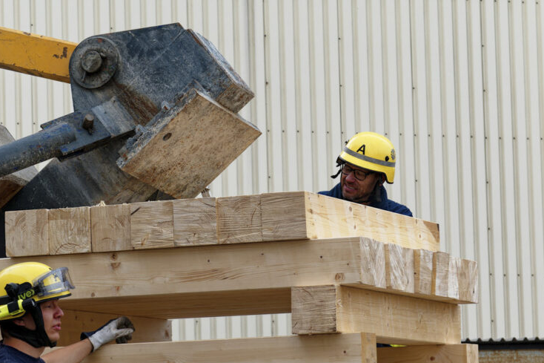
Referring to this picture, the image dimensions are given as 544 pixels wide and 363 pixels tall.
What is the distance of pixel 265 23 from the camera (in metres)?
23.2

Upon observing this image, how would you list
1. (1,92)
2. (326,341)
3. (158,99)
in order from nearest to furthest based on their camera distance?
(326,341)
(158,99)
(1,92)

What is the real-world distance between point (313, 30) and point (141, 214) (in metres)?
15.0

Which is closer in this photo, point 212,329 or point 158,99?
point 158,99

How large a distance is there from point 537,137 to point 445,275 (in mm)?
14986

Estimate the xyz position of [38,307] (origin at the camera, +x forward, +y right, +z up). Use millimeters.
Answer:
(7798, -861, -464)

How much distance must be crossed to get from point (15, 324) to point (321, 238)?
1.30 meters

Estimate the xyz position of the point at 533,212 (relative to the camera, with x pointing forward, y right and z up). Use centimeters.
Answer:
(2419, 297, -35)

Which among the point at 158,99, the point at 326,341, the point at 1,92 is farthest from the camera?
the point at 1,92

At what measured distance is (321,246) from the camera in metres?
8.25

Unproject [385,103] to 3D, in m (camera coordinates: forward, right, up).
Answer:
(23.67, 1.27, 0.87)

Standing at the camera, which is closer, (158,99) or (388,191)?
(158,99)

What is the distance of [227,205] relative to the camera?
840cm

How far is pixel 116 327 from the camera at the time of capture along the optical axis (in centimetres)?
890

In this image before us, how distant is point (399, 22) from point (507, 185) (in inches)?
87.1

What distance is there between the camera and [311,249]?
325 inches

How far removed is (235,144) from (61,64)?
3.27ft

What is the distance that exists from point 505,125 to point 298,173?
9.09 feet

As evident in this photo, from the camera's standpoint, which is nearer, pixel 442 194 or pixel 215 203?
pixel 215 203

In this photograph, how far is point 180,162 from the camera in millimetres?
10027

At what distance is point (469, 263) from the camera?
10.2 m

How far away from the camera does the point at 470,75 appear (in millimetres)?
24323

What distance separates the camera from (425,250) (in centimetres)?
950
